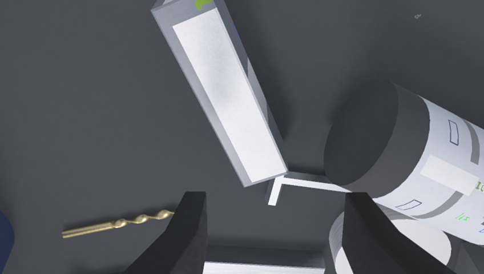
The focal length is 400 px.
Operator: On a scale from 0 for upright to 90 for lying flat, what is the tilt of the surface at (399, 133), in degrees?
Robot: 53°
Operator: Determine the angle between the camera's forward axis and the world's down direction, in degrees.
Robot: 33°
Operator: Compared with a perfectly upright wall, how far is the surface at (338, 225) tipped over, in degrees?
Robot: 0°
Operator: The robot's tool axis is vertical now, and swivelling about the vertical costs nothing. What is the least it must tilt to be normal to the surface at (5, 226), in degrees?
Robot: 81°
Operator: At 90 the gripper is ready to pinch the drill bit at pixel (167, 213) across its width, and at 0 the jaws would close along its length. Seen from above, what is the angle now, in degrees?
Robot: 15°
